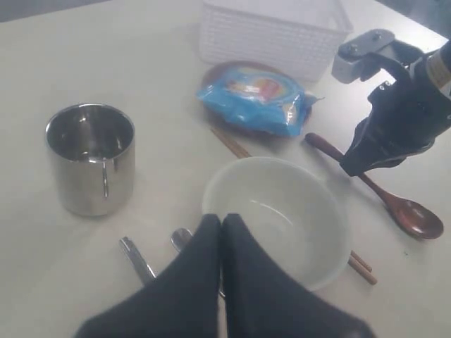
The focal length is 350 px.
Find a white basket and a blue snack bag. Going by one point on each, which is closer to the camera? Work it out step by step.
White basket: pixel (294, 36), depth ≈ 50.8 cm
Blue snack bag: pixel (254, 98), depth ≈ 42.8 cm
Comparison: 42.8 < 50.8
Answer: blue snack bag
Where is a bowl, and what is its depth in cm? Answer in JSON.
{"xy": [290, 213], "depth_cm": 36.3}
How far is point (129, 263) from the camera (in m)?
0.314
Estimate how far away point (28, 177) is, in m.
0.356
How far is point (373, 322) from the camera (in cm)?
32.0
